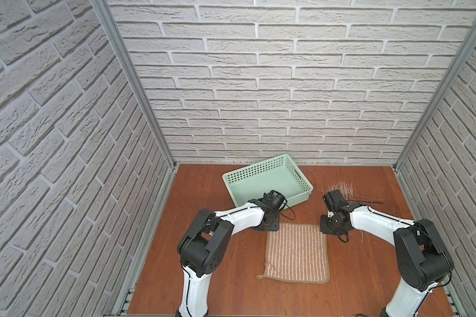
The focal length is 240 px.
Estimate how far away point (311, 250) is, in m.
0.930
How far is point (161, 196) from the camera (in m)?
1.152
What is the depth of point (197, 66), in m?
0.888
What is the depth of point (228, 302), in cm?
81.9
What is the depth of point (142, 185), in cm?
100.2
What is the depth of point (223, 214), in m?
0.588
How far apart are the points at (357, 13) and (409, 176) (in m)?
0.770
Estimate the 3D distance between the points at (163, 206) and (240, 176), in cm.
37.2
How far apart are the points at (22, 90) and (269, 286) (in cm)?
84.2
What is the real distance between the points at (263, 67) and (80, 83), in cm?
57.0
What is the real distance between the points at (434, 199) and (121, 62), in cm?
132.0
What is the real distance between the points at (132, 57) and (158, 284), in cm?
82.7
